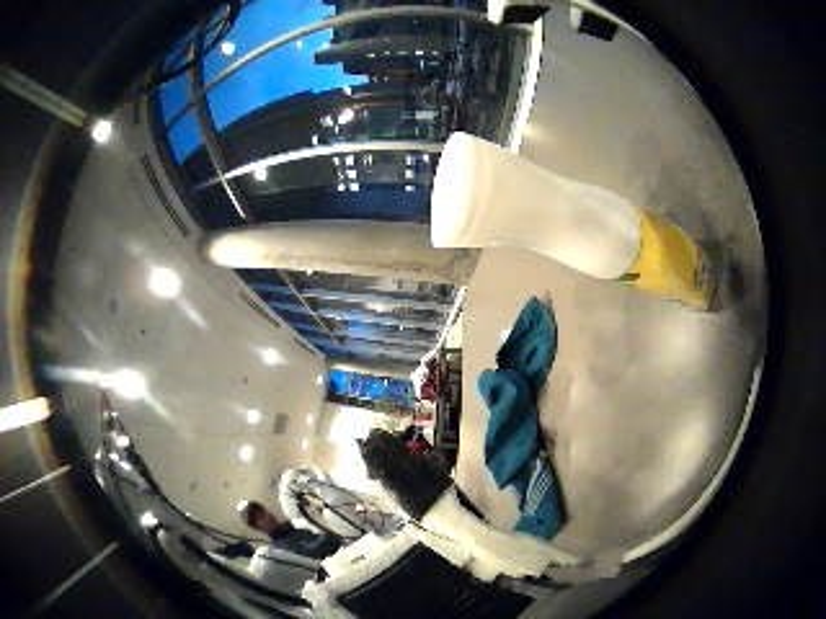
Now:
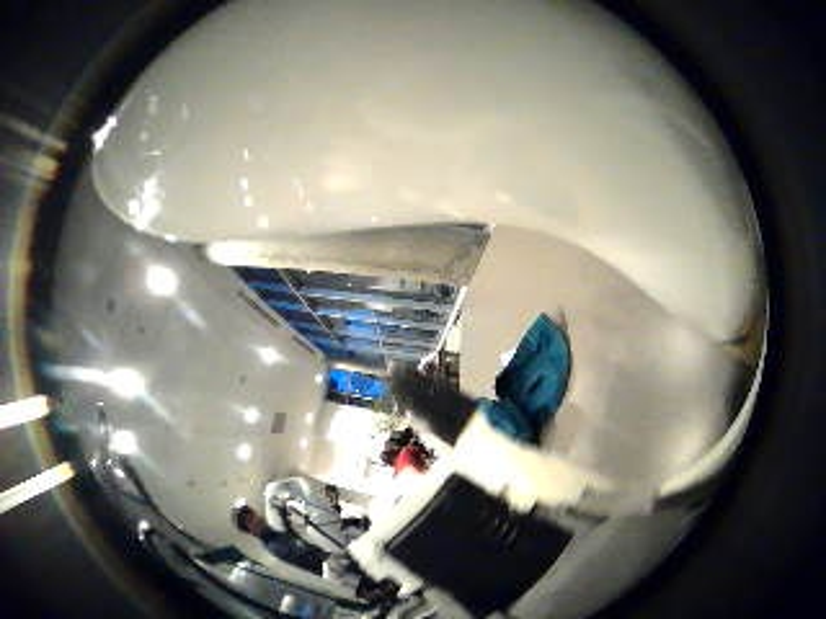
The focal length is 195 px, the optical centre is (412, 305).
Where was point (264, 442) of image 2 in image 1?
[266, 443]
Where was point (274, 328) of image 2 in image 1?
[274, 329]
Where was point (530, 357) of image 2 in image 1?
[524, 333]
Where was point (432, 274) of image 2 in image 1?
[432, 273]
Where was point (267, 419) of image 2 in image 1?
[268, 419]
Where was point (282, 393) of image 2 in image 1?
[283, 394]
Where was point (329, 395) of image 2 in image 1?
[329, 396]
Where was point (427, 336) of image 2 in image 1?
[426, 336]
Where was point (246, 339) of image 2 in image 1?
[247, 340]
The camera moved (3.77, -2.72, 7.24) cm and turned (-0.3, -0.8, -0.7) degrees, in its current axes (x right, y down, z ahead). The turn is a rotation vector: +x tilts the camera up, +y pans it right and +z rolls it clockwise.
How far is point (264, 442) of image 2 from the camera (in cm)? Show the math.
In image 1: (266, 443)
Lens distortion: too large to triangulate
Depth ≈ 309.9 cm
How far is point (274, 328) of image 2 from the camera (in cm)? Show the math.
In image 1: (274, 329)
Lens distortion: too large to triangulate
Depth ≈ 392.4 cm
